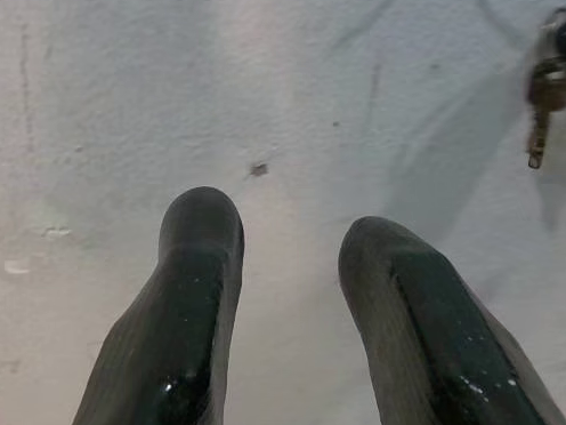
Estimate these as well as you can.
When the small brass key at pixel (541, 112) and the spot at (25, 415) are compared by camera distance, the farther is the spot at (25, 415).
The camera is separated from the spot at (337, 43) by 21 cm.
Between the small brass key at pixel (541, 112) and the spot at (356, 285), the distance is 19 cm.
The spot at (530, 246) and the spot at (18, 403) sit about 33 cm from each other.
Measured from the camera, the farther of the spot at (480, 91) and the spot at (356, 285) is the spot at (480, 91).
